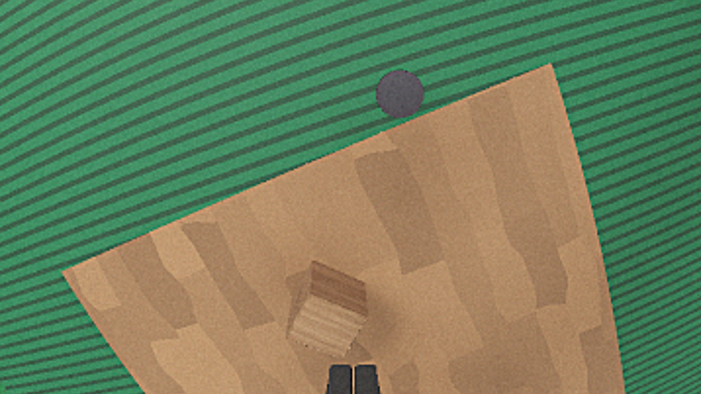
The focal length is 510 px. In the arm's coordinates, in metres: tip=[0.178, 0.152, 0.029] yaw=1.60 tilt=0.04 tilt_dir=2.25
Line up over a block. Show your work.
Block: at (327, 310)
Where the gripper would land: (347, 245)
Gap right in the image ≈ -0.011 m
Gap up in the image ≈ -0.019 m
Image right, in the arm's axes = (cos(yaw), sin(yaw)) = (cos(1.60), sin(1.60)) = (-0.029, 1.000)
Image up, in the arm's axes = (-sin(yaw), cos(yaw)) = (-1.000, -0.029)
Move = gap right × image right + gap up × image up = -0.011 × (-0.029, 1.000) + (-0.019) × (-1.000, -0.029) = (0.019, -0.010) m
New position = tip + move = (0.178, 0.152) + (0.019, -0.010) = (0.197, 0.142) m
Distance to move = √(0.019² + (-0.010)²) = 0.021 m
Lined up to begin with (within 0.02 m)? 0.021 ≥ 0.02, so no
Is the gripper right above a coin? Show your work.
Coin: at (400, 93)
Where the gripper would land: (347, 245)
Gap right in the image ≈ 0.026 m
Gap up in the image ≈ 0.084 m
Image right, in the arm's axes = (cos(yaw), sin(yaw)) = (cos(1.60), sin(1.60)) = (-0.029, 1.000)
Image up, in the arm's axes = (-sin(yaw), cos(yaw)) = (-1.000, -0.029)
Move = gap right × image right + gap up × image up = 0.026 × (-0.029, 1.000) + 0.084 × (-1.000, -0.029) = (-0.085, 0.024) m
New position = tip + move = (0.178, 0.152) + (-0.085, 0.024) = (0.093, 0.176) m
Distance to move = √((-0.085)² + 0.024²) = 0.088 m
Lined up (within 0.02 m)? 0.088 ≥ 0.02, so no
